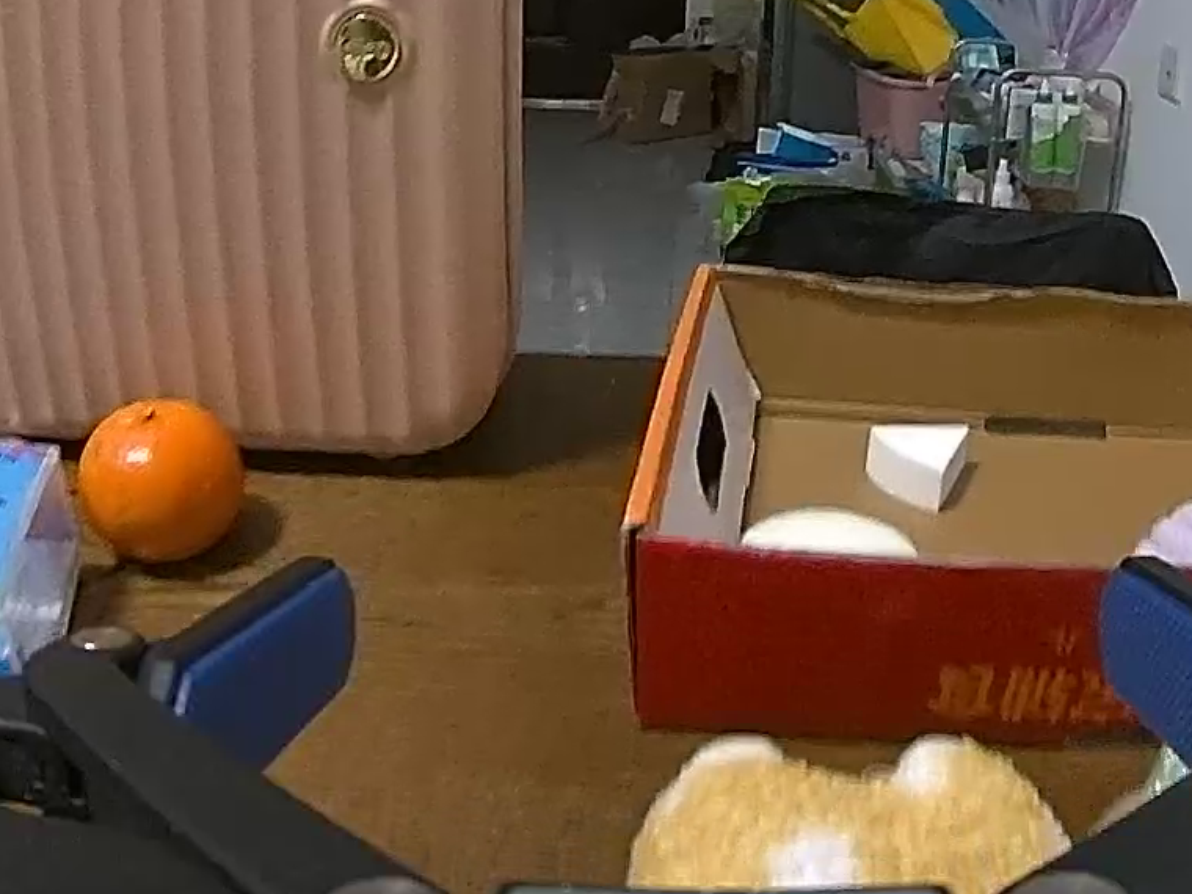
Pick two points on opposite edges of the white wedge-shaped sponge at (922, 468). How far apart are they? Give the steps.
Physical size ≈ 4.1 cm
Opposite edges: (866, 468), (965, 468)
Size in pixels = 965 - 866 = 99 px
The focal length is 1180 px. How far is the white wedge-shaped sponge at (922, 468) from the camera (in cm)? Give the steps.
Depth = focal length · physical size / size in pixels = 1180 · 4.1 / 99 = 48.9 cm
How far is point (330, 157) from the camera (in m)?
0.415
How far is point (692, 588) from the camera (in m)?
0.312
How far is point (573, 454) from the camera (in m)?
0.495
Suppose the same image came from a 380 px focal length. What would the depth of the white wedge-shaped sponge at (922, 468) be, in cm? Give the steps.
Depth = focal length · physical size / size in pixels = 380 · 4.1 / 99 = 15.7 cm
